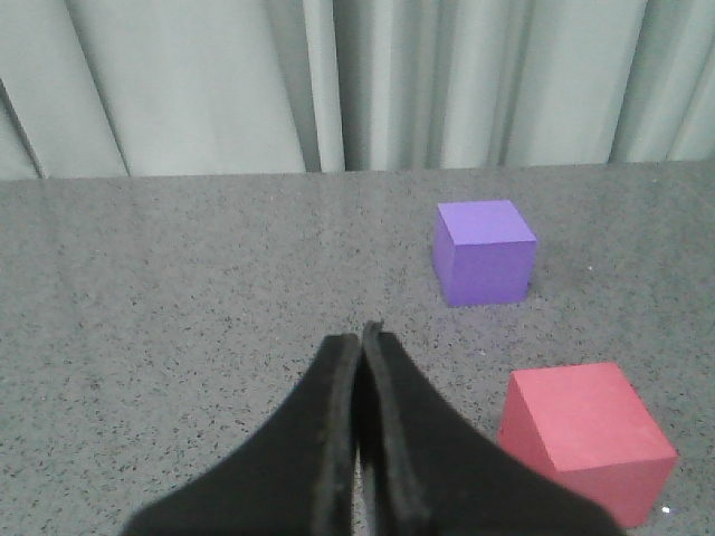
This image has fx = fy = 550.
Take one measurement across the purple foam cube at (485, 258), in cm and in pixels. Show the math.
Real span ≈ 8.2 cm
Opposite edges: (482, 201), (488, 303)
Apparent span = √((488 - 482)² + (303 - 201)²) = 102 px
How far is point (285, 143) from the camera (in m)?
0.608
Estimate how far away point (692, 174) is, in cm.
60.9
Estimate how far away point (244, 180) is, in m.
0.606
